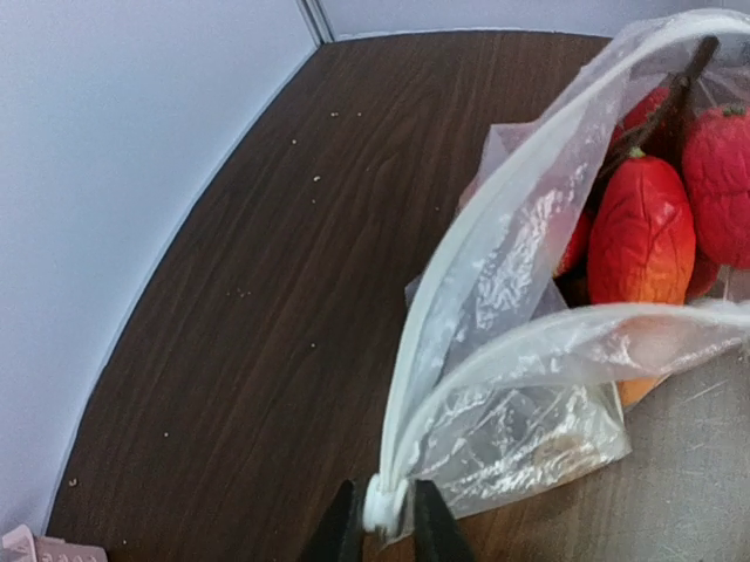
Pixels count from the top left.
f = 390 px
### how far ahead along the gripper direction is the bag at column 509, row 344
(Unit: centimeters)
1.9 cm

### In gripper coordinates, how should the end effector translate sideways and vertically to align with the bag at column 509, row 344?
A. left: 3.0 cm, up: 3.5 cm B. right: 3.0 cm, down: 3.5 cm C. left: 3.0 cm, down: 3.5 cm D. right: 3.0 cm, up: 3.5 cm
D

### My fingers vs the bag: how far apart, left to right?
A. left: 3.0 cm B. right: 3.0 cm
B

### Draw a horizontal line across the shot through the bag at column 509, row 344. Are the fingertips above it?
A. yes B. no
B

